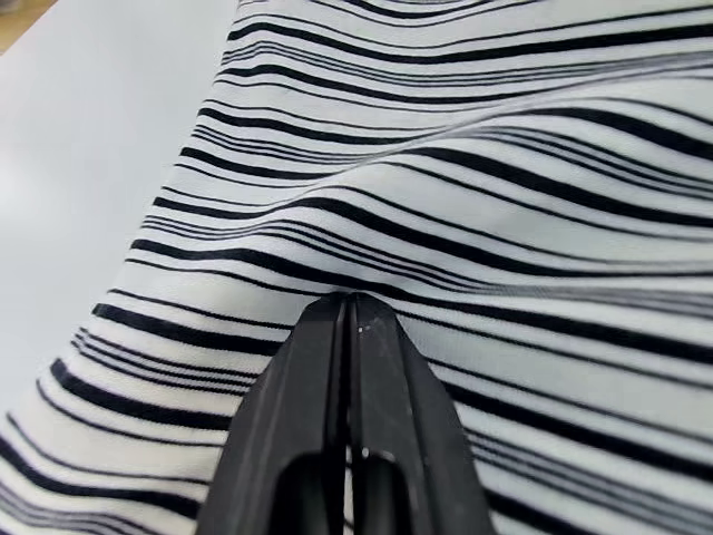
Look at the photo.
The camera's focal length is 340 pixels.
The estimated depth of the cloth at (468,166) from the camera is 3.4 inches.
The estimated depth of the spot at (407,295) from the camera is 3.6 inches.
The estimated depth of the spot at (635,272) from the camera is 3.3 inches.
The estimated depth of the spot at (515,351) from the camera is 3.2 inches.
The estimated depth of the spot at (552,431) from the camera is 3.1 inches.
The estimated depth of the spot at (577,266) from the camera is 3.3 inches.
